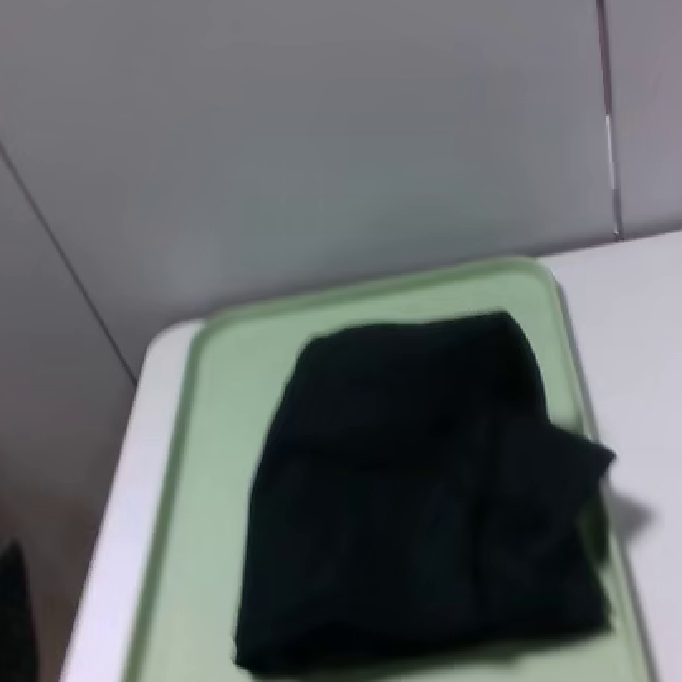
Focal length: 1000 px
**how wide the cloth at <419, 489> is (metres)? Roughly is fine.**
Best guess: 0.18 metres.

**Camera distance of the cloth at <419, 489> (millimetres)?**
517 millimetres or so.

